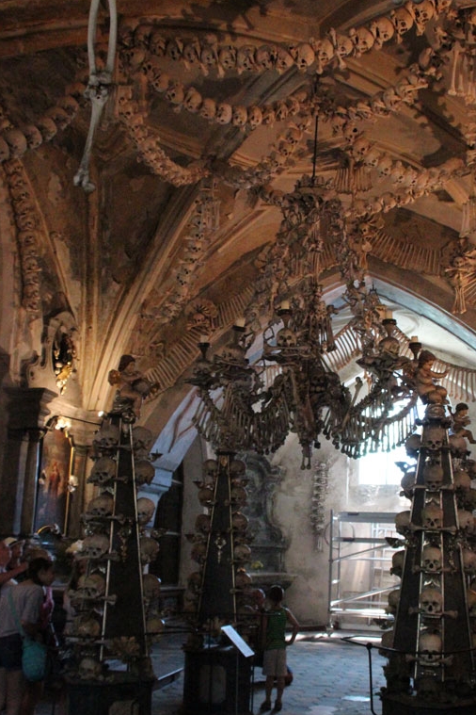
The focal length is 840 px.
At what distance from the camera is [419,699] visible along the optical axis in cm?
449

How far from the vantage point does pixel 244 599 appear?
6.14 meters

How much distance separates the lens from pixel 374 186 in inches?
346

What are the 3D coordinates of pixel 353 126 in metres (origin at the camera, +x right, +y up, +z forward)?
(0.77, 1.53, 5.59)

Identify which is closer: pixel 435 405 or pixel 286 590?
pixel 435 405

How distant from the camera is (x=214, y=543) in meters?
6.19

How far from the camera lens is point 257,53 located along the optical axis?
4731mm

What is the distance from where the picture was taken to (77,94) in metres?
5.10

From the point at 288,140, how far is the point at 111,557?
2972mm

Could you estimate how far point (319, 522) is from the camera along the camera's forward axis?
48.7ft

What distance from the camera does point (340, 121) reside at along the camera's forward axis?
18.1ft

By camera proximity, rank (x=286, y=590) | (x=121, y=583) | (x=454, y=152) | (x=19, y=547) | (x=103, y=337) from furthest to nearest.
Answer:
1. (x=286, y=590)
2. (x=103, y=337)
3. (x=454, y=152)
4. (x=19, y=547)
5. (x=121, y=583)

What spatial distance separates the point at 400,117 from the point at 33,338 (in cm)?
390

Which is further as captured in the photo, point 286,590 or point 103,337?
point 286,590

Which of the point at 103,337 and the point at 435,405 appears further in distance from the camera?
the point at 103,337

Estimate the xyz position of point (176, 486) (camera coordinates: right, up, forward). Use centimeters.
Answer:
(-92, -192, 1247)

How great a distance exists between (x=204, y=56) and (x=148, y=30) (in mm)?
431

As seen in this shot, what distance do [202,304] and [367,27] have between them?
4.76m

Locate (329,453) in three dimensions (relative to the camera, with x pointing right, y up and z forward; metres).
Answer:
(1.67, -1.75, 15.33)

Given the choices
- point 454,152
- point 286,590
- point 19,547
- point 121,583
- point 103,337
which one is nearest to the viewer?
point 121,583

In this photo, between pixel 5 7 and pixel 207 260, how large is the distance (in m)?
3.95

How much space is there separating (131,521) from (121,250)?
14.6 feet

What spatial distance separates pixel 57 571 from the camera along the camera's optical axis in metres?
7.83
